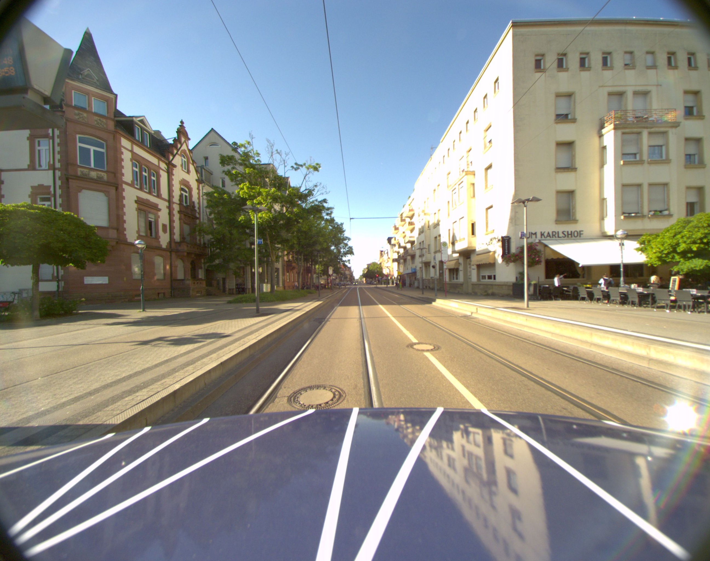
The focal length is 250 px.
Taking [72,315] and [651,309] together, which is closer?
[651,309]

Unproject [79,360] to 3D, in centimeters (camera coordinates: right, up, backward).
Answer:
(-569, -158, -511)

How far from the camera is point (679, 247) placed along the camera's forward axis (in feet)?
35.5

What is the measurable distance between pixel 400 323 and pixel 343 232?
46.8m

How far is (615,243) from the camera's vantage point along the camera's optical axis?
1611 cm

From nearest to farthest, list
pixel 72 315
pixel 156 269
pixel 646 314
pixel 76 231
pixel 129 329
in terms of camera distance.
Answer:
pixel 129 329, pixel 646 314, pixel 76 231, pixel 72 315, pixel 156 269

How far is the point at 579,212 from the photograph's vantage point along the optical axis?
1677 cm

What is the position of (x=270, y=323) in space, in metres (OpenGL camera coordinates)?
(-2.89, -1.36, -8.35)

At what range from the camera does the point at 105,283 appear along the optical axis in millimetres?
18786

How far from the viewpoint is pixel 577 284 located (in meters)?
16.7

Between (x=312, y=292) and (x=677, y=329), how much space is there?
3048cm

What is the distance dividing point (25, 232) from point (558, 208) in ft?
91.5

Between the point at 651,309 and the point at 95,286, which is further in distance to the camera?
the point at 95,286

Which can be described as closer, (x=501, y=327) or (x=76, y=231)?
(x=501, y=327)

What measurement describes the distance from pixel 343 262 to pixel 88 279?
43.3 metres

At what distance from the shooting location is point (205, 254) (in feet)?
93.0

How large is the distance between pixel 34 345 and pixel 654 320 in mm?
18999

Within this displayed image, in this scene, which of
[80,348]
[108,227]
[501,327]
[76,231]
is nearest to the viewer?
[80,348]

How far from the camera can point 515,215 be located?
16.9 meters

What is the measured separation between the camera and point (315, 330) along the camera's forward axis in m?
8.73

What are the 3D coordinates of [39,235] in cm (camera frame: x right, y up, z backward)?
(-1352, 205, -1064)

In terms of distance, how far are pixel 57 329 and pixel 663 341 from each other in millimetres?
18517

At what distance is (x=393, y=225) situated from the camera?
236 ft
